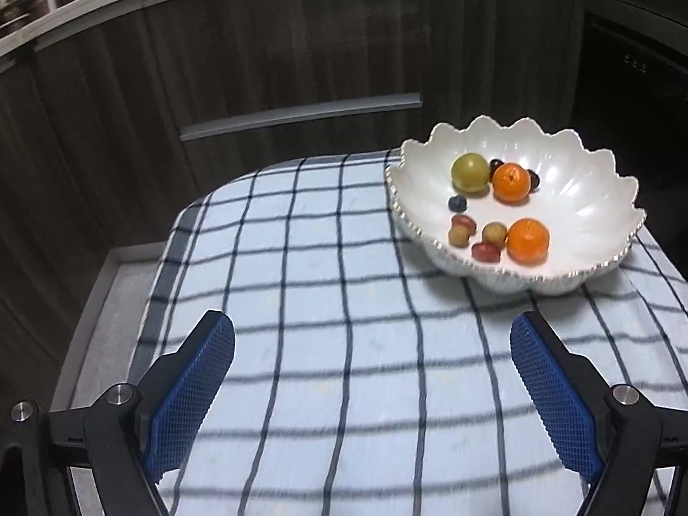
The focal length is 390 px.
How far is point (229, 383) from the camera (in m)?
0.297
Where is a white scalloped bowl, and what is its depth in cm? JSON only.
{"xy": [585, 206], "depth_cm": 42.0}
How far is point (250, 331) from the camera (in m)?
0.341
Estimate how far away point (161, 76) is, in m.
0.757
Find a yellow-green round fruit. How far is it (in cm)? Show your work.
Pixel: (469, 171)
Endpoints: (470, 152), (470, 193)
Span in the image = 193 - 152 = 41 px
True span ≈ 4.9 cm
Distance = focal length * true span / span in the image = 390 * 4.9 / 41 = 46.6 cm
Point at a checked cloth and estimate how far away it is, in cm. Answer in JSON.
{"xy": [375, 452], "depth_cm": 24.8}
